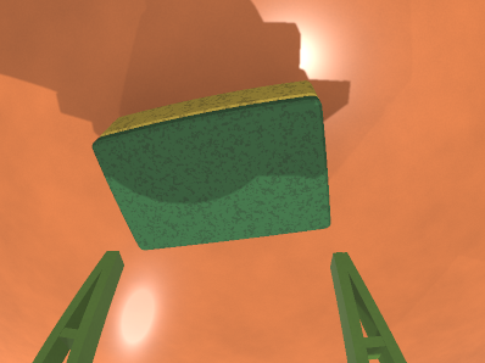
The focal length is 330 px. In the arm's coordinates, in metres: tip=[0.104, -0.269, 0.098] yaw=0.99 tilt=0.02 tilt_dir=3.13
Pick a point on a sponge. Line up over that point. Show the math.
Sponge: at (221, 167)
Spot straight below the gripper: (233, 184)
Error right in the picture ≈ -0.005 m
Error up in the picture ≈ 0.008 m
Picture right, in the arm's axes = (cos(yaw), sin(yaw)) = (cos(0.99), sin(0.99)) = (0.549, 0.836)
Picture up, in the arm's axes = (-sin(yaw), cos(yaw)) = (-0.836, 0.549)
Move = error right · picture right + error up · picture up = -0.005 · (0.549, 0.836) + 0.008 · (-0.836, 0.549) = (-0.009, 0.000) m
Target = tip + move = (0.104, -0.269) + (-0.009, 0.000) = (0.095, -0.269) m
Distance to move = √((-0.009)² + 0.000²) = 0.009 m
Lined up already (within 0.02 m)? 0.009 < 0.02, so yes
